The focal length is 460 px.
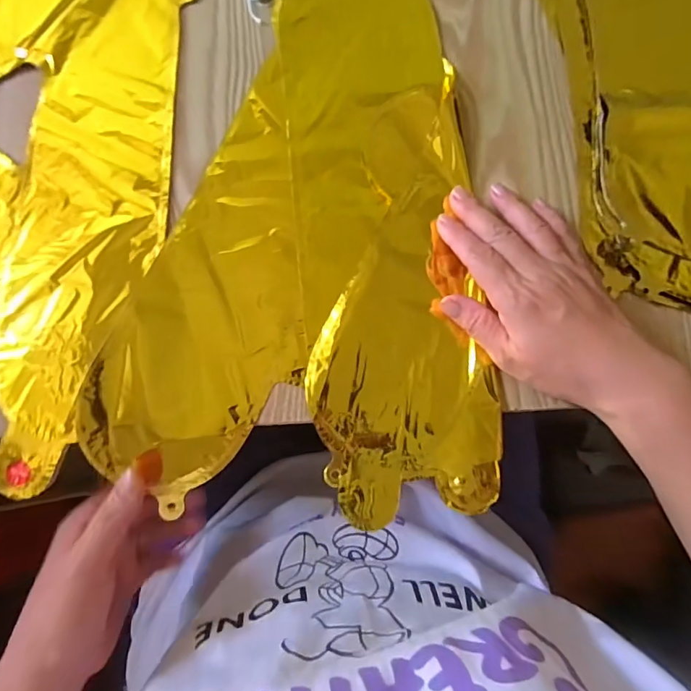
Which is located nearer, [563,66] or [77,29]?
[77,29]

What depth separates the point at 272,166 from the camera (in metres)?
0.32

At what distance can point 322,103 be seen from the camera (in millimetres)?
328

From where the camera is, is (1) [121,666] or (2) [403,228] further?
(1) [121,666]

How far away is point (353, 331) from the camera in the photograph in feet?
1.02

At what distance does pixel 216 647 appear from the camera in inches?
10.83

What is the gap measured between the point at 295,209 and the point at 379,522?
21.7cm

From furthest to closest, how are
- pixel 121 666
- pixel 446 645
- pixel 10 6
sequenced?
pixel 121 666 > pixel 10 6 > pixel 446 645

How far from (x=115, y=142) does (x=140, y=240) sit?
0.08 metres

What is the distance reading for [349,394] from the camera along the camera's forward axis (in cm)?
31.0

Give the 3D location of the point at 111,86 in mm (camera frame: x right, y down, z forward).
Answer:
(-175, -193, 313)

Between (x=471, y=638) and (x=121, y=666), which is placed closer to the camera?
(x=471, y=638)

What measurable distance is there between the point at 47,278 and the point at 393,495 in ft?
0.90

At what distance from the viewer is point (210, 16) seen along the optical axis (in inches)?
12.88

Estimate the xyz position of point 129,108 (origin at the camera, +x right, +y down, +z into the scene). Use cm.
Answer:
(-16.0, -17.5, 31.3)

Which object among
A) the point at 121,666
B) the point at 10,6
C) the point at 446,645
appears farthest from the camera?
the point at 121,666

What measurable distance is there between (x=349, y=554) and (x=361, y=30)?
401 mm

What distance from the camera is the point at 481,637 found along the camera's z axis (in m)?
0.24

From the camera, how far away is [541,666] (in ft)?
0.75

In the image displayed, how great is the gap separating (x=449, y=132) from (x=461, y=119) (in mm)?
17

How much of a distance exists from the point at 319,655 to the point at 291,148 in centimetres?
31.1

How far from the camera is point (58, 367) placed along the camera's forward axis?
0.29m

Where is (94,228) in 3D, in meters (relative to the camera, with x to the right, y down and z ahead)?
(-0.177, -0.083, 0.303)
